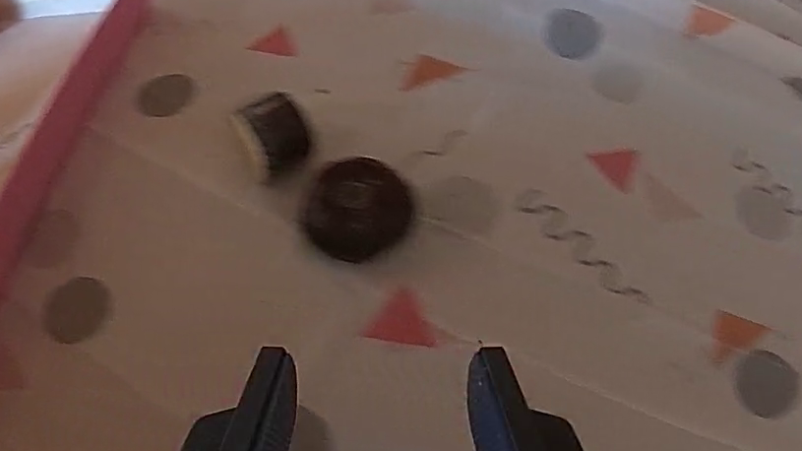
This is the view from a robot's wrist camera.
width of the dark round fruit at x=357, y=210: 42 mm
the dark round fruit at x=357, y=210 camera range: 227 mm
the pink-rimmed tray compared to the cloth at x=746, y=236, nearer: The cloth
